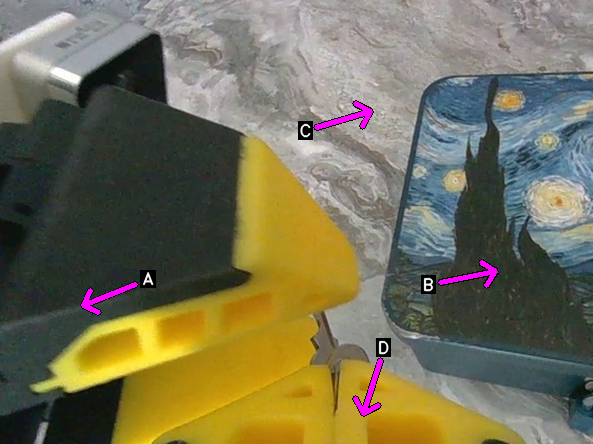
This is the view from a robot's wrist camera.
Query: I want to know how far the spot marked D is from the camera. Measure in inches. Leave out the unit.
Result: 2.8
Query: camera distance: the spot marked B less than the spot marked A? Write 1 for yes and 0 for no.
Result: 0
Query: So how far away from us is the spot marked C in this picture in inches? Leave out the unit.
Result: 13.0
